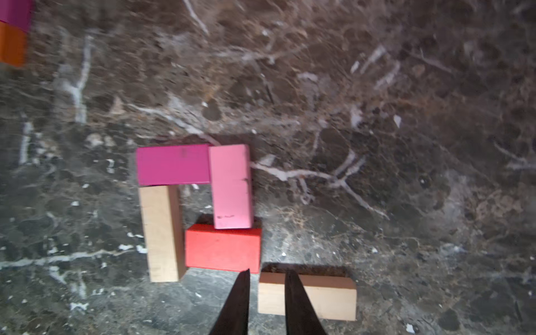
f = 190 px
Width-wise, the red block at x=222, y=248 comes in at 3.1 cm.
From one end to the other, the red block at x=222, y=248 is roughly 6.1 cm.
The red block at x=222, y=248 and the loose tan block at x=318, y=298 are 8.3 cm apart.
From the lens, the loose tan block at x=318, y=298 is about 14.5 cm away.
